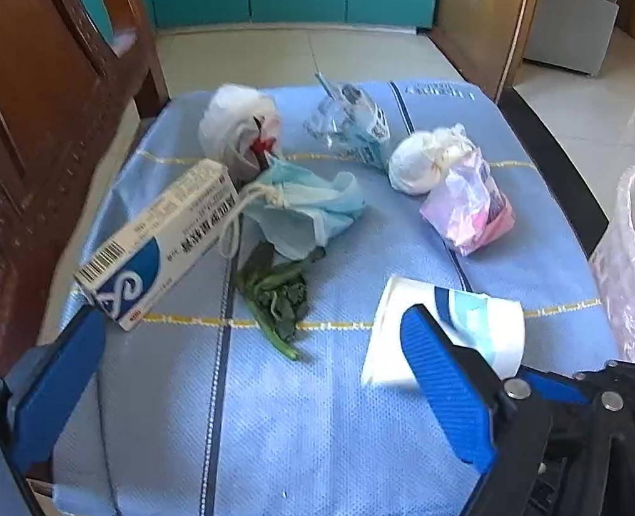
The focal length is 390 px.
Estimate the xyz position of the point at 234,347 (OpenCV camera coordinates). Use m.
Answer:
(-0.049, 0.055, 0.227)

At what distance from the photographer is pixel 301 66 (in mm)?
1263

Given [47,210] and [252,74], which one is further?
[252,74]

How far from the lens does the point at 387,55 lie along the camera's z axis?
136.1 cm

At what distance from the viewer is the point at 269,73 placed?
1218 millimetres

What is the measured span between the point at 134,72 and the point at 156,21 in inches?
56.08

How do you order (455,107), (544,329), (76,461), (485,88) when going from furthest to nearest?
(485,88), (455,107), (544,329), (76,461)

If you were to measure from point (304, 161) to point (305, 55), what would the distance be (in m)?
1.19

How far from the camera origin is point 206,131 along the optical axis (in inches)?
10.66

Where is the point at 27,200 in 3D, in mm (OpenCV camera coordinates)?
(-148, -26, 156)

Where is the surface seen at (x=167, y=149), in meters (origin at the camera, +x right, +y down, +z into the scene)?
(-0.139, -0.101, 0.329)

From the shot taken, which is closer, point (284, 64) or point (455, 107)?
point (455, 107)

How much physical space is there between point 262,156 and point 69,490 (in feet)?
0.85

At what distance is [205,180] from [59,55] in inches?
5.35

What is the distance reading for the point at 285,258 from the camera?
10.55 inches

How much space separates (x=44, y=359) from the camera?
7.4cm

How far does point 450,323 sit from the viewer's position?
19.7cm

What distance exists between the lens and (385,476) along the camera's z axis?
0.612 ft

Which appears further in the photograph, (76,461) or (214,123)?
(214,123)

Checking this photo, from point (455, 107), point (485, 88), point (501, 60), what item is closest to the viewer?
point (455, 107)

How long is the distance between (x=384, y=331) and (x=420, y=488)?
0.312 feet

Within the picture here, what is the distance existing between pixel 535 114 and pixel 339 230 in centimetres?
135.1

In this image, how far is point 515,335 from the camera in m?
0.18
